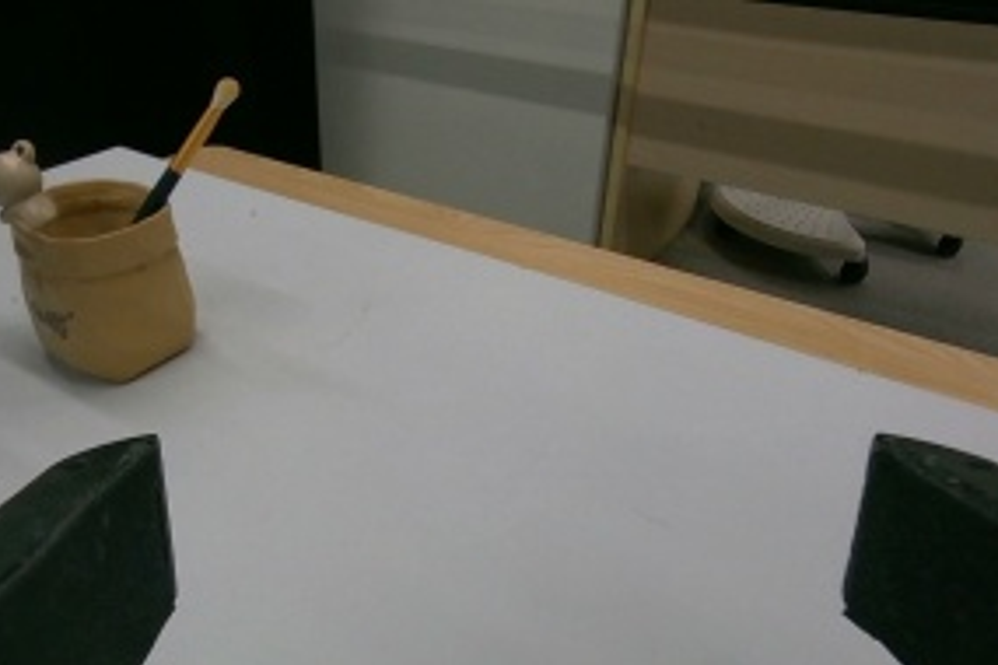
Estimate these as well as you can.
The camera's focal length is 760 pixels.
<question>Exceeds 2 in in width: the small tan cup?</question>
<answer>Yes</answer>
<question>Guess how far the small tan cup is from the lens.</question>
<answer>13.7 in</answer>
